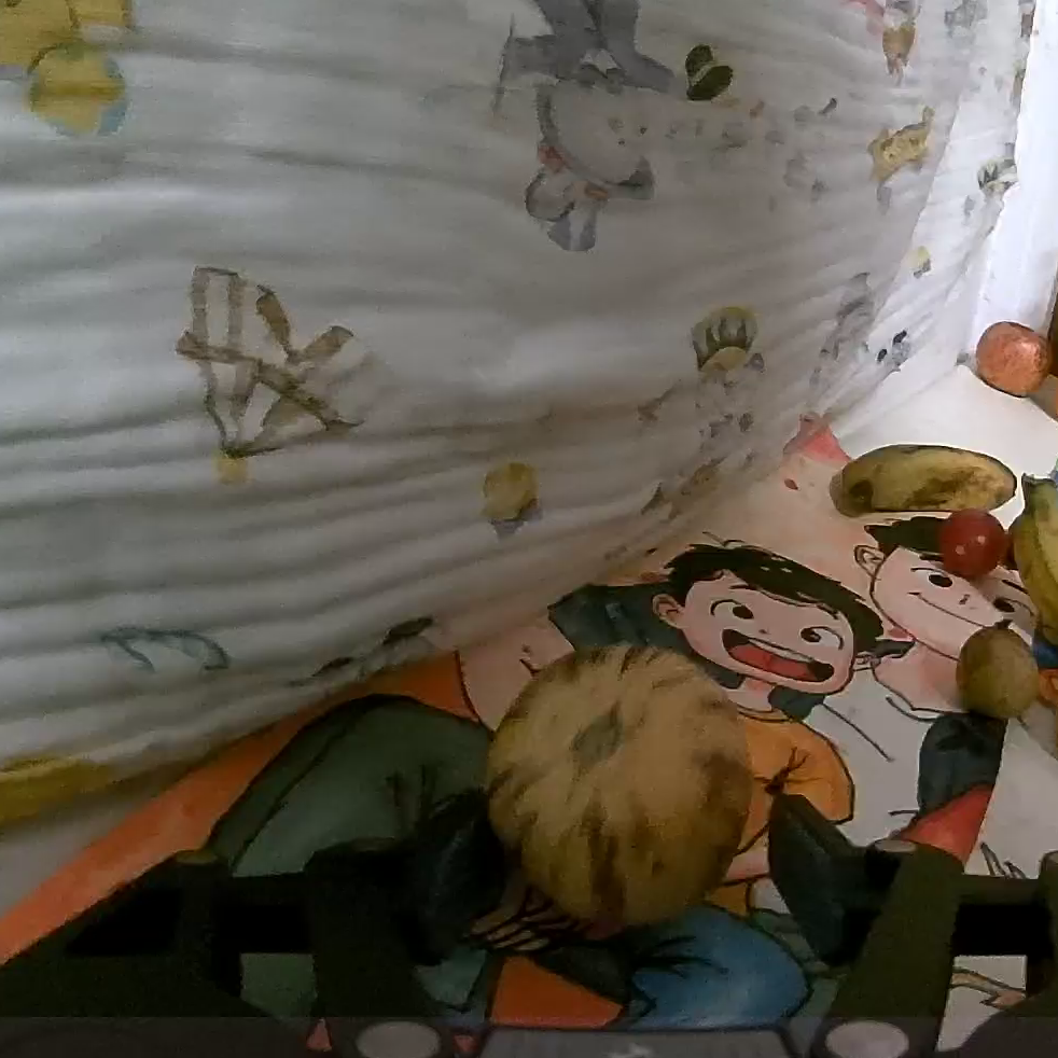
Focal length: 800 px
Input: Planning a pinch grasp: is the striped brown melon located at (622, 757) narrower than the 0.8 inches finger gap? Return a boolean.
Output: False
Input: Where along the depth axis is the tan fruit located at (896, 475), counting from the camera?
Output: Around 13.2 inches
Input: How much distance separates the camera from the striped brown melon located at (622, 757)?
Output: Around 4.9 inches
